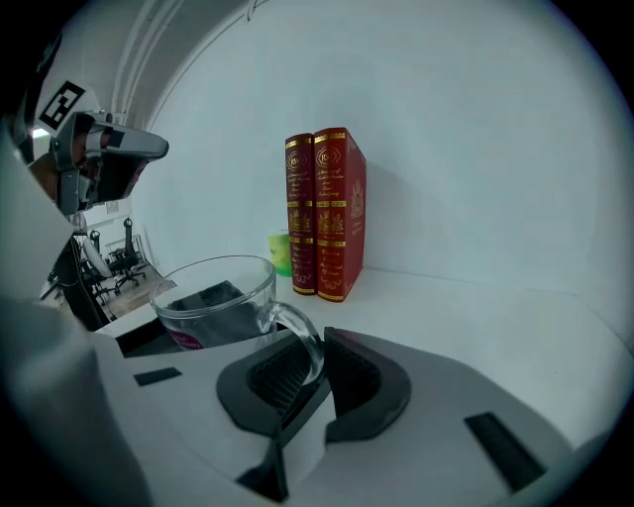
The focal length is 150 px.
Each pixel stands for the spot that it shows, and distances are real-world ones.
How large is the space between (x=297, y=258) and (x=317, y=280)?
0.05m

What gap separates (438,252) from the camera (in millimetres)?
301

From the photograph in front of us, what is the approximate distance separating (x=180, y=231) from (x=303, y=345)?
122.3 cm

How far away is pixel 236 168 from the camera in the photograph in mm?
473

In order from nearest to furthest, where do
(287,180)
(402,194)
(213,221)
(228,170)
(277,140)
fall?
1. (287,180)
2. (402,194)
3. (277,140)
4. (228,170)
5. (213,221)

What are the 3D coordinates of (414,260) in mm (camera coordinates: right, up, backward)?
(240, -17, -333)

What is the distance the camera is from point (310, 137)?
18.8 cm

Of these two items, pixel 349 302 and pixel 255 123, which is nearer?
pixel 349 302

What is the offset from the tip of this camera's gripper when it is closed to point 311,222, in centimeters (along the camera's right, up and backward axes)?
(-0.3, 10.3, -12.7)

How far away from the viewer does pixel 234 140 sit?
0.44 metres

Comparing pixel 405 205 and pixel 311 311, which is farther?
pixel 405 205

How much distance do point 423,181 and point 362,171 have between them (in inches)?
5.65

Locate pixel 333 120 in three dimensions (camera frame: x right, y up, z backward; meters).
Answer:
(0.039, 0.336, -0.301)

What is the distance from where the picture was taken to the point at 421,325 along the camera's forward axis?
0.628 feet

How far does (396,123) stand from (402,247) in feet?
0.96

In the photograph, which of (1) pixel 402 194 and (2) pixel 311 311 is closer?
(2) pixel 311 311

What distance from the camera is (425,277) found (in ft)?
1.06

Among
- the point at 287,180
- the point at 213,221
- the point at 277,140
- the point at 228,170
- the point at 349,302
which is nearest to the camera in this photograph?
the point at 287,180

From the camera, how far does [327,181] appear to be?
199 millimetres

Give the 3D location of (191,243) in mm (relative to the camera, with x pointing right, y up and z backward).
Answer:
(-814, 72, -799)

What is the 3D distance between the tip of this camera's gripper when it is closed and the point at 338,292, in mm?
151

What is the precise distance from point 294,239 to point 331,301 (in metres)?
0.13

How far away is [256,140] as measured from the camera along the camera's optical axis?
0.40 meters

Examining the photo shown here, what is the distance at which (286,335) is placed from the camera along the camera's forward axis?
90mm

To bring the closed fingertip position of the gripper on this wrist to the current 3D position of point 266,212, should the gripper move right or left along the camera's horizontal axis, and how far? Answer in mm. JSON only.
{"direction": "left", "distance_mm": 161}

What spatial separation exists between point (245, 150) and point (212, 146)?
24.3 cm

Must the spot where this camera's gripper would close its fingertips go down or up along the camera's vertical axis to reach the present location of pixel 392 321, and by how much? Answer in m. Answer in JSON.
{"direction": "down", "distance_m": 0.052}
